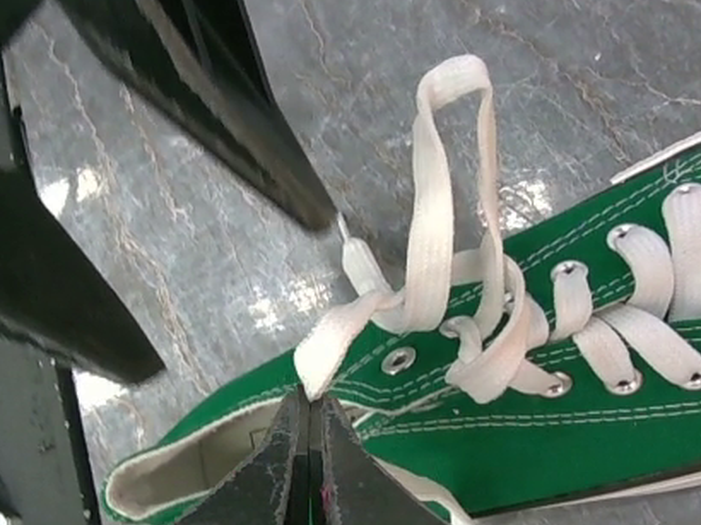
> Compare the depth of the surface at (113, 23) and the surface at (387, 462); which is closer to the camera?
the surface at (113, 23)
> How far does the surface at (551, 135) lie from the point of view of this shot?
around 23.9 centimeters
> How far is the surface at (551, 135) from the surface at (170, 185)?
around 16.1 centimeters
> Which is farther away in this picture, the surface at (664, 293) or the surface at (52, 175)?
the surface at (52, 175)
> camera-to-surface at (11, 50) minus camera-to-surface at (170, 185)?
around 5.2 centimeters
